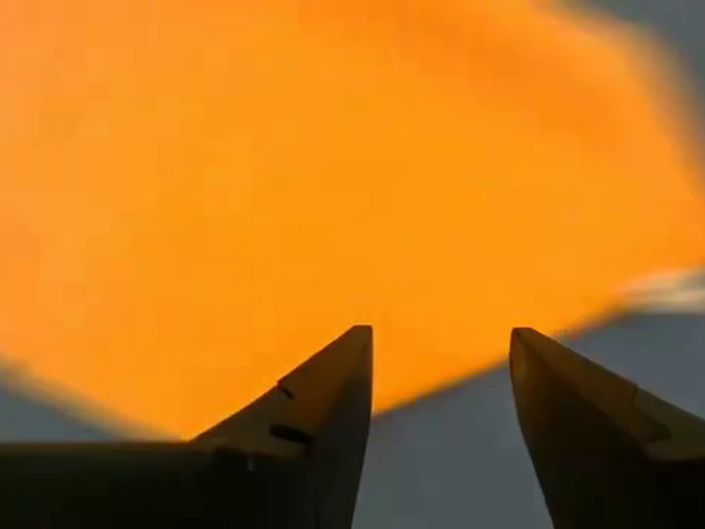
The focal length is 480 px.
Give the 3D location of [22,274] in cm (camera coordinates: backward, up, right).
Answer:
(-20.3, -0.4, -13.4)

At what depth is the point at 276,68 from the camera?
208 millimetres

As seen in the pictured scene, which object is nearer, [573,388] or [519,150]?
[573,388]

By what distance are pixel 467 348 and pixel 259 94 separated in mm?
138

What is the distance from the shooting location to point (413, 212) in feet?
0.644

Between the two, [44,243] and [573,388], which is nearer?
[573,388]

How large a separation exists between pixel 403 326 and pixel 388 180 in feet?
0.202

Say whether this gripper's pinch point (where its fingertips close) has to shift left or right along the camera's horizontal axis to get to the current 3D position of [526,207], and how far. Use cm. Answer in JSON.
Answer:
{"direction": "right", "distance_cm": 5.3}

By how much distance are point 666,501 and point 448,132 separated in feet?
0.562

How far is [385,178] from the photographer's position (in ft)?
0.654

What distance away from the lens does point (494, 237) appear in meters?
0.192

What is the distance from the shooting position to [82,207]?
206 mm

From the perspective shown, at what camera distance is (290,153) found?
0.202 meters

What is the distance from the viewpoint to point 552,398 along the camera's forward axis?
3.13 inches

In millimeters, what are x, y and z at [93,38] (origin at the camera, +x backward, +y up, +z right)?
(-218, 99, -114)

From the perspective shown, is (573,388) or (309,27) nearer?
(573,388)

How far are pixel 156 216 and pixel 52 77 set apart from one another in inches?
3.15

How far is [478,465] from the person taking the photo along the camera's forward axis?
177 mm

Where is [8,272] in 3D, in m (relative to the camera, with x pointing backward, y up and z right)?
(-0.204, -0.003, -0.140)

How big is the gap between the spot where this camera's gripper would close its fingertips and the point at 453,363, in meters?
0.082

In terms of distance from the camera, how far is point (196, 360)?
193 mm

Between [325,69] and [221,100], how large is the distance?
46mm

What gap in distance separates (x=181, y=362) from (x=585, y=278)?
166 millimetres

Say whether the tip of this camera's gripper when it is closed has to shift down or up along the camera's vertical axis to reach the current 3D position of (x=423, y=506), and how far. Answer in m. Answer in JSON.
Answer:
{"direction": "down", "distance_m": 0.072}

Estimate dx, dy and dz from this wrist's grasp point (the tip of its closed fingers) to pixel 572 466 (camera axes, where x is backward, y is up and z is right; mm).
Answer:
(35, -14, 16)
